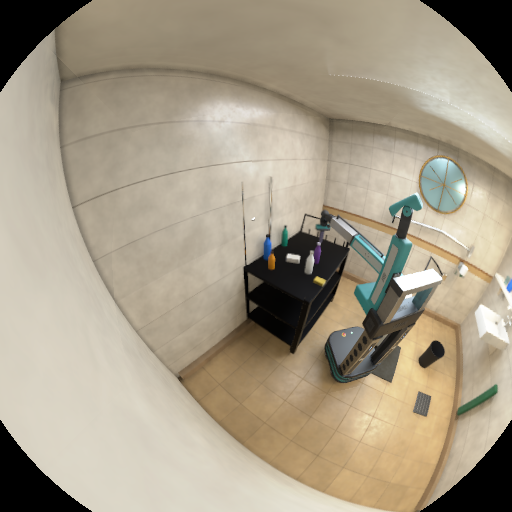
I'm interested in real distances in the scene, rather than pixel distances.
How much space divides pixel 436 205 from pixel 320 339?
226.7 cm

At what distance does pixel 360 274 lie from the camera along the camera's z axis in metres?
2.69

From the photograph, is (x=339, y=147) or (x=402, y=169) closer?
(x=402, y=169)

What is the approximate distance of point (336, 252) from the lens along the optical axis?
6.243ft

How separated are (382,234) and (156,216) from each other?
106.42 inches

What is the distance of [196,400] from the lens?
132.1cm

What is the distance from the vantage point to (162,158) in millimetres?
793

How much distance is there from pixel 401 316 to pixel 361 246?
56.6cm

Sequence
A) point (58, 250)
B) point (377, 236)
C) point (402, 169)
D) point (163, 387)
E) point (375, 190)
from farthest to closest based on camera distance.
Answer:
point (377, 236) > point (375, 190) > point (402, 169) > point (163, 387) > point (58, 250)

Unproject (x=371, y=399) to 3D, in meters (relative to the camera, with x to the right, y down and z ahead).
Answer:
(1.178, 1.464, 1.189)

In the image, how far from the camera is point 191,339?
1.49 m

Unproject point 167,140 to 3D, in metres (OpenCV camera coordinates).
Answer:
(-0.474, -0.619, 0.765)

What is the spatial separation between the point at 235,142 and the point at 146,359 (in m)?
1.45

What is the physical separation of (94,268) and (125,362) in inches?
22.36

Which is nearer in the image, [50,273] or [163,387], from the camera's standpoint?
[50,273]

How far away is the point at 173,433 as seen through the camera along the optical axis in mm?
264

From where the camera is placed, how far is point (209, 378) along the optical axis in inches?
60.75

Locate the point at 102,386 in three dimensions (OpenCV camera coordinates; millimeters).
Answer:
(-253, 215, 168)

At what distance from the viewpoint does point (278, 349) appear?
6.073 ft

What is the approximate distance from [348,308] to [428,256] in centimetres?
143.5

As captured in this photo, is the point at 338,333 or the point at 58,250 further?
the point at 338,333

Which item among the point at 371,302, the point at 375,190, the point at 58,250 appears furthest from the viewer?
the point at 375,190

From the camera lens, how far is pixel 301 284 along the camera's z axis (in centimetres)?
148.9
